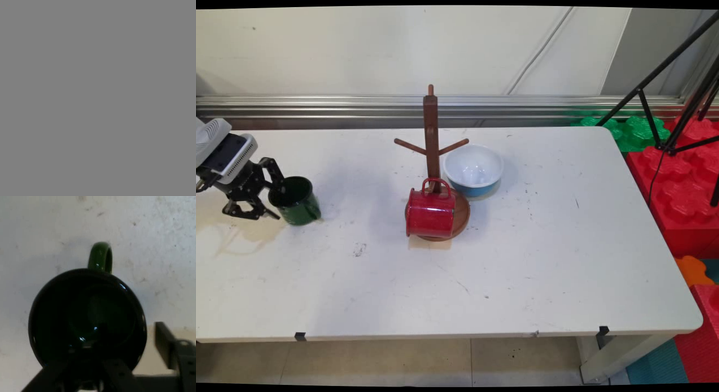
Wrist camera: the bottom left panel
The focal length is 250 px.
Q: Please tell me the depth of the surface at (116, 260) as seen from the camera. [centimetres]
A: Approximately 24.6 centimetres.
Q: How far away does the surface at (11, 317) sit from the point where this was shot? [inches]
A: Approximately 10.8 inches.
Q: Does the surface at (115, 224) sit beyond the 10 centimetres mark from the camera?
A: Yes.
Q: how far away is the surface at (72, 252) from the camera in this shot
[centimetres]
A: Approximately 25.5 centimetres.
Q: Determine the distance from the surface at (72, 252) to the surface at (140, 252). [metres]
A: Approximately 0.068 metres.
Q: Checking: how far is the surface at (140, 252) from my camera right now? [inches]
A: Approximately 9.5 inches.
